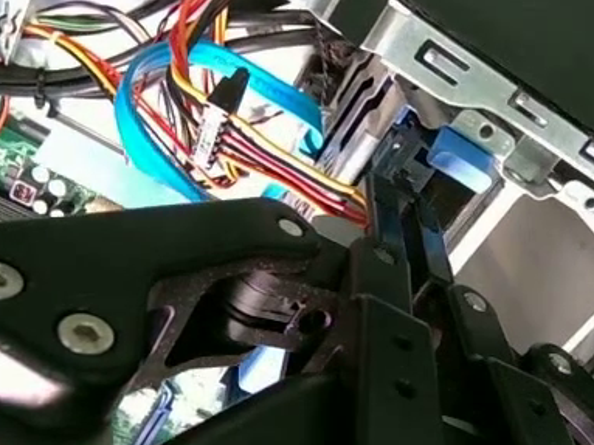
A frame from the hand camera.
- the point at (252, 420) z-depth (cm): 8
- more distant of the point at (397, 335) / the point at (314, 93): point at (314, 93)
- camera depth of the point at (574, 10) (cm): 13
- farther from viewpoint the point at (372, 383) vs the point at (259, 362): point at (259, 362)
